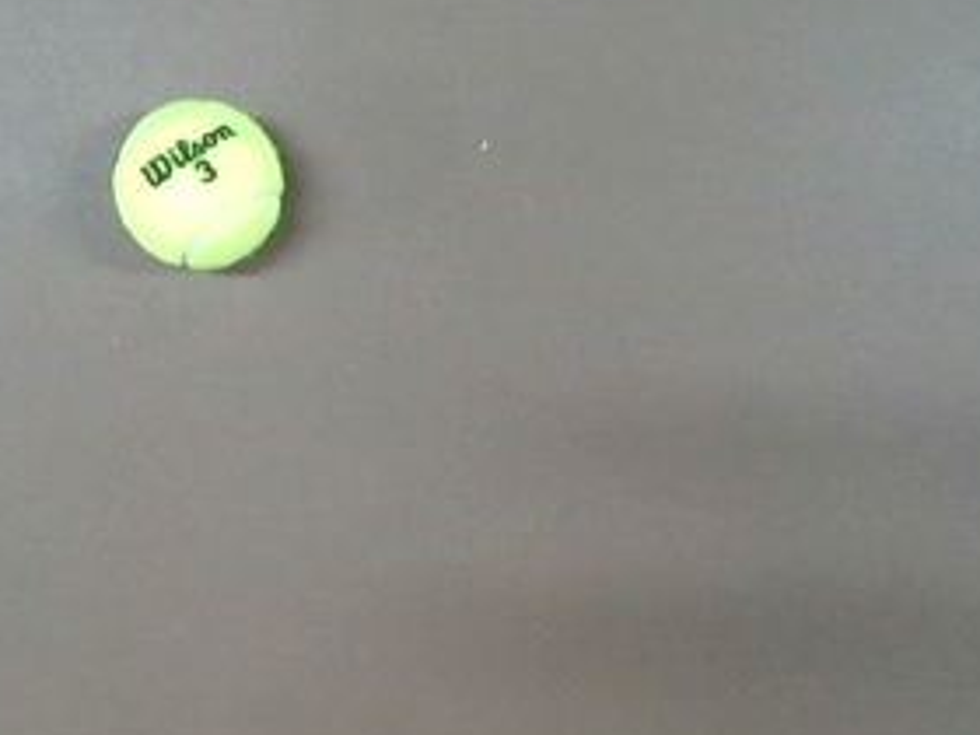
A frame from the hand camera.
[request] Camera distance of the ball at (194,187), in cm?
[reply] 53.4cm
[request] The ball at (194,187) — how wide is it in reality, in cm?
[reply] 6.9cm
